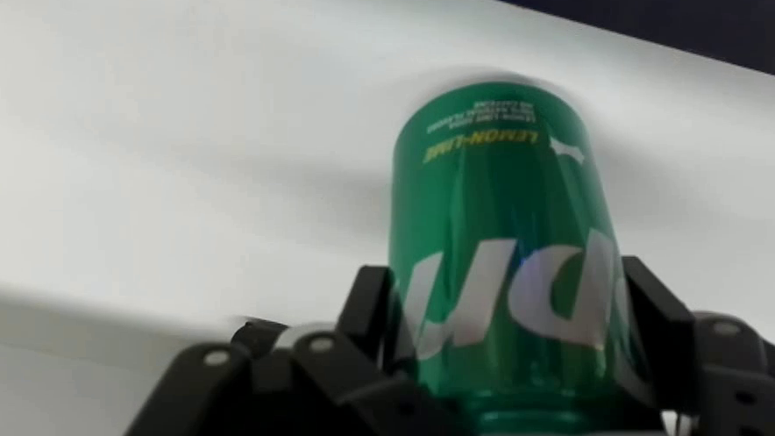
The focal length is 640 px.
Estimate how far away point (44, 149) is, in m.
0.236
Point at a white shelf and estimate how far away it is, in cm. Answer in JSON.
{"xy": [205, 154], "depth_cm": 22.8}
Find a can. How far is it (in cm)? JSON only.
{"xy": [495, 189], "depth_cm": 14.6}
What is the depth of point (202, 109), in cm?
20.8
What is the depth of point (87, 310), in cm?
34.7
